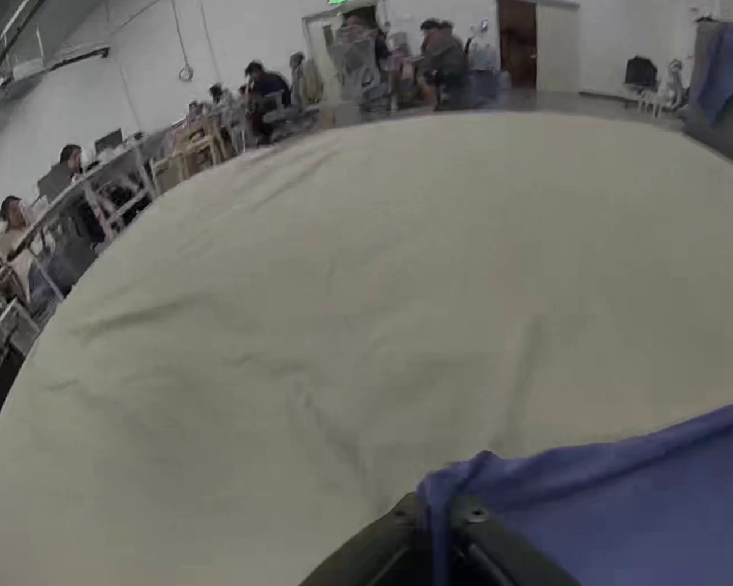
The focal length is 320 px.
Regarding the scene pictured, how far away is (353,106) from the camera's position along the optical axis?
11.494 feet

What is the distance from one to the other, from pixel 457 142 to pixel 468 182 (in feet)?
0.837

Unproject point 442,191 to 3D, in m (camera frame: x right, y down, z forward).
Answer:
(0.106, -0.153, 0.462)

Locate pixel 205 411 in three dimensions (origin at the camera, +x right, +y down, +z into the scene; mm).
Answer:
(-143, 94, 251)

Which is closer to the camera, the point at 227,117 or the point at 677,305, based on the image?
the point at 677,305

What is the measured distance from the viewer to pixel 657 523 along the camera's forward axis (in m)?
0.092

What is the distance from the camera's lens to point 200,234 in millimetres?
575

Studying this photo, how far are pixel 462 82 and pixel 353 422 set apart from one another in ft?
14.370

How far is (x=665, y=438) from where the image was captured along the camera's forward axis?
0.128 meters

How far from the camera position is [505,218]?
1.218 ft

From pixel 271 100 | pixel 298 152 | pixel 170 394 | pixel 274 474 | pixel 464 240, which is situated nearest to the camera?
pixel 274 474

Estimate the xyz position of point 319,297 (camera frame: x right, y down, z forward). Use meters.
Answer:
(-0.048, 0.004, 0.327)

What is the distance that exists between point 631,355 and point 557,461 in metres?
0.121

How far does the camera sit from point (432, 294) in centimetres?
29.2

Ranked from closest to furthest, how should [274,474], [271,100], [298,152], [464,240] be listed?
1. [274,474]
2. [464,240]
3. [298,152]
4. [271,100]

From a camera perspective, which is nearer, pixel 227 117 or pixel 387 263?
pixel 387 263

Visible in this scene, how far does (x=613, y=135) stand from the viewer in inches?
26.43

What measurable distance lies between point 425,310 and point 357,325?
6.0 centimetres

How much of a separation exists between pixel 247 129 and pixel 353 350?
195.14 inches

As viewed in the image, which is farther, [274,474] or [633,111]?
[633,111]

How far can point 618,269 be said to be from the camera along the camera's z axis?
0.866 feet

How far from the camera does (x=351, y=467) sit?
0.186m

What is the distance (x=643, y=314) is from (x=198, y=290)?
1.662 ft
